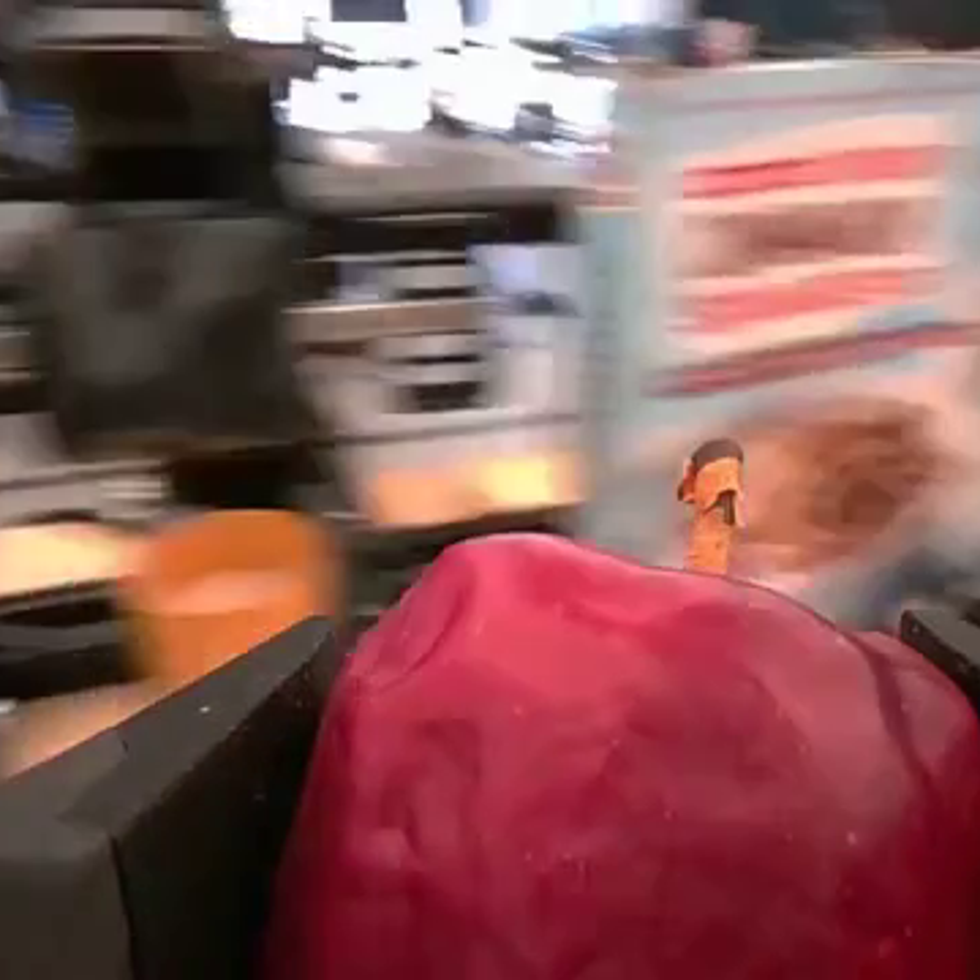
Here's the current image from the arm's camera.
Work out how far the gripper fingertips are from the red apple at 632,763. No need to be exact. 4 centimetres
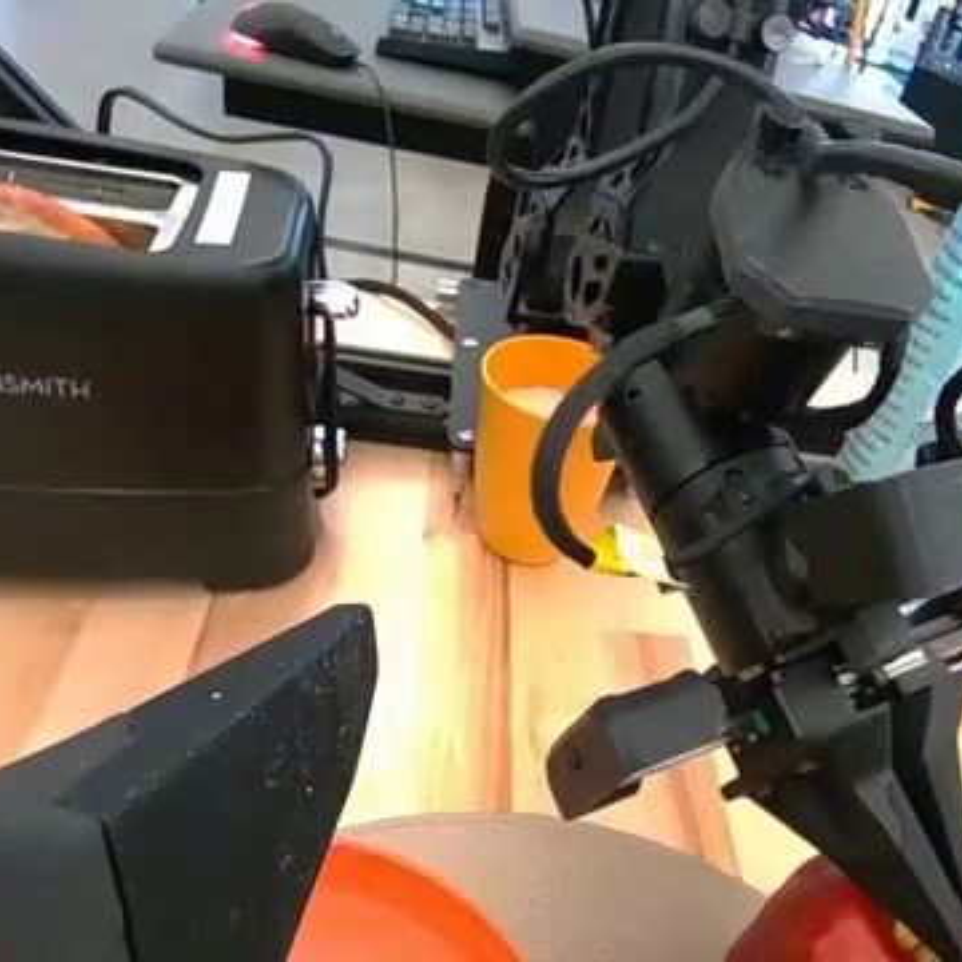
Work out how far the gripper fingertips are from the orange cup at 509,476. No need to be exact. 32 centimetres
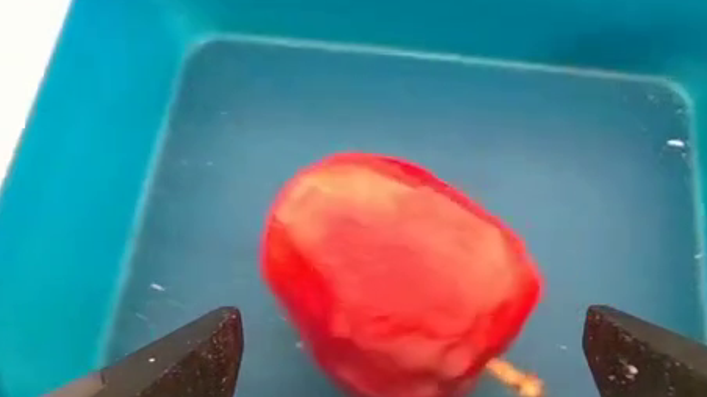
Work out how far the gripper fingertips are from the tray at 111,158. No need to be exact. 16 centimetres
